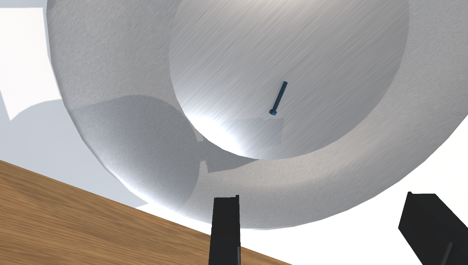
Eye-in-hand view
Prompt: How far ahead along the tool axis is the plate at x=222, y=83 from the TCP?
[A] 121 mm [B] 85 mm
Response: [B] 85 mm

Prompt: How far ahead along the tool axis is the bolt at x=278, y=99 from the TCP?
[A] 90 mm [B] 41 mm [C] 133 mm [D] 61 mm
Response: [A] 90 mm

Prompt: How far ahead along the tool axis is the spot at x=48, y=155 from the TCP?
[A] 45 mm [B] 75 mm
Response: [B] 75 mm

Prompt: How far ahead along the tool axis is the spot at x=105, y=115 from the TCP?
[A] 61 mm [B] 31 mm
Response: [A] 61 mm

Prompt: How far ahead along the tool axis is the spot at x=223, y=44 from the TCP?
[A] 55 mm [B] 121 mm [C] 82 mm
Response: [C] 82 mm

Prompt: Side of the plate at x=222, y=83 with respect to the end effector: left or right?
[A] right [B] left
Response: [B] left

